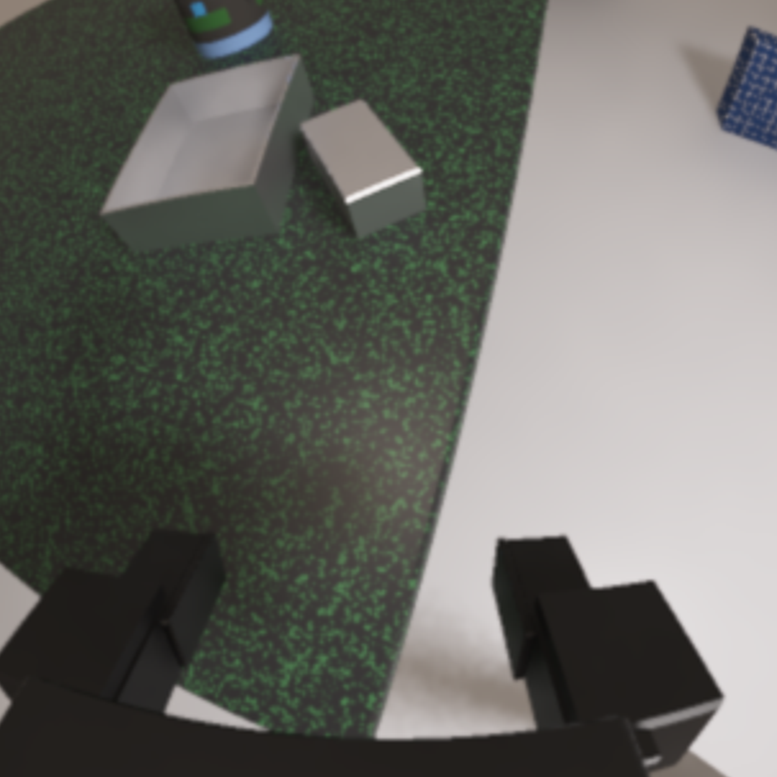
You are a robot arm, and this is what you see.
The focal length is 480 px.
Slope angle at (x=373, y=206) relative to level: 89 degrees
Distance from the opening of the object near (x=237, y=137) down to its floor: 34 millimetres
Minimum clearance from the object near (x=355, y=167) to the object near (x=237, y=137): 9 millimetres
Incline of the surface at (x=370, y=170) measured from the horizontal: 0 degrees
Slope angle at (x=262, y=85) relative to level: 90 degrees
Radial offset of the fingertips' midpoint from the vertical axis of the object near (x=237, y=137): 235 millimetres
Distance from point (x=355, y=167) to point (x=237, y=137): 117 millimetres
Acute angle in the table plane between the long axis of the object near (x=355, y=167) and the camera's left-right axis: 65 degrees
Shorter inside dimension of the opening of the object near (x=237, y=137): 88 millimetres
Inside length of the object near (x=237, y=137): 112 millimetres
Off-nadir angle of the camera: 23 degrees
